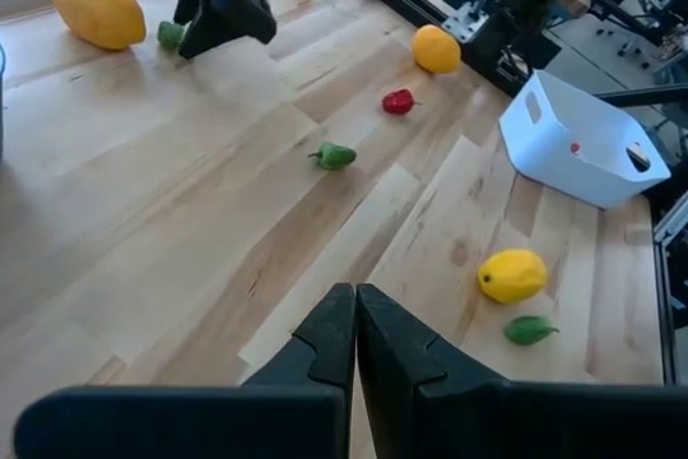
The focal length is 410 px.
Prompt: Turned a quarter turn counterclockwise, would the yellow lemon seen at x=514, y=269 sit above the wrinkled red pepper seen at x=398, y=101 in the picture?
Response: yes

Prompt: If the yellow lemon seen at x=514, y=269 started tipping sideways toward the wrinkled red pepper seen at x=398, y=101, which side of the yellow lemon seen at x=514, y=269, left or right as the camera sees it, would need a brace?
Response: left

